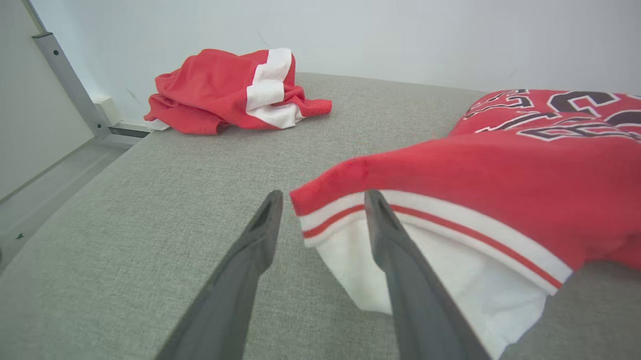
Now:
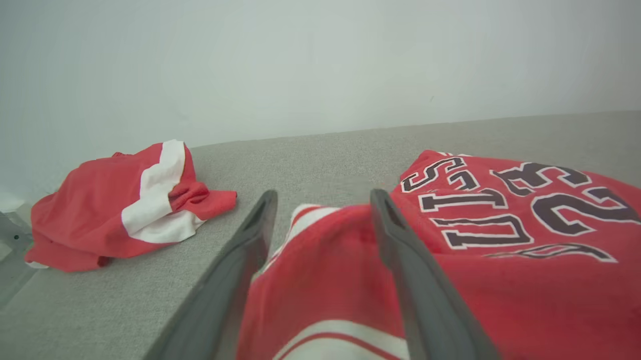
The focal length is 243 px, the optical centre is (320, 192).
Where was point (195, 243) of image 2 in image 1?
[294, 132]
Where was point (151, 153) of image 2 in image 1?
[259, 56]
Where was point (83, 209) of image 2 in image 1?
[206, 84]
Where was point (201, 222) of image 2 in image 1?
[301, 118]
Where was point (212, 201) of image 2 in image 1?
[311, 103]
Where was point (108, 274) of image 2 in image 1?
[221, 140]
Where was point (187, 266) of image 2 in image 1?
[289, 145]
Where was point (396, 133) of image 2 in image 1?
[476, 92]
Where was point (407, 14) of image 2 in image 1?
out of view
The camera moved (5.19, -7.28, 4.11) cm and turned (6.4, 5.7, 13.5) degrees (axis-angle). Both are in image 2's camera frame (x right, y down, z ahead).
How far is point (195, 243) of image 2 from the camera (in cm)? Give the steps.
Match in image 1: (294, 132)
Lens distortion: small
Without the rotation = (294, 132) rotated by (-6.4, -5.7, -13.5) degrees = (260, 170)
Parallax in y = 170 - 243 = -73 px
Pixels from centre = 170 - 192 = -22 px
Depth = (focal length * move down - pixels from centre * move ahead) / parallax = (243 * (-7.28) - (-22) * 4.11) / (-73) = (-1769.04 - (-90.42)) / (-73) = -1678.62 / (-73) = 23.0 cm
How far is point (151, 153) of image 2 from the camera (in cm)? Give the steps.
Match in image 1: (259, 56)
Lens distortion: small
Without the rotation = (259, 56) rotated by (-6.4, -5.7, -13.5) degrees = (210, 105)
Parallax in x = 210 - 151 = 59 px
Pixels from centre = 210 - 320 = -110 px
Depth = (focal length * move right - pixels from centre * move ahead) / parallax = (243 * 5.19 - (-110) * 4.11) / 59 = (1261.17 - (-452.1)) / 59 = 1713.27 / 59 = 29.0 cm
